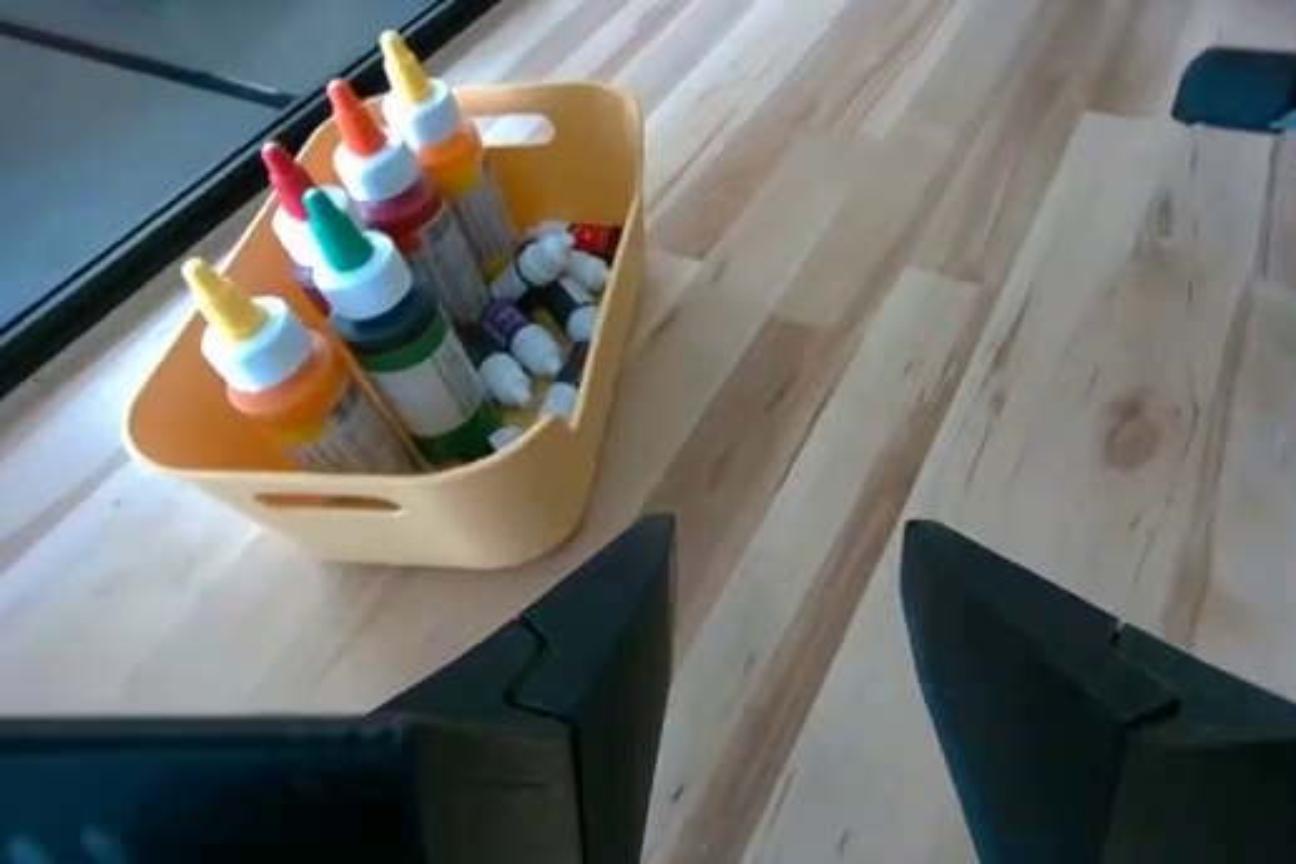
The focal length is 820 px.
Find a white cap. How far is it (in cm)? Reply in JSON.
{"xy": [257, 362], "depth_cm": 24.5}
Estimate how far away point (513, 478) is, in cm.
23.9
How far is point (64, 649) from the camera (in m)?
0.299
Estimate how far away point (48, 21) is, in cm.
283.8
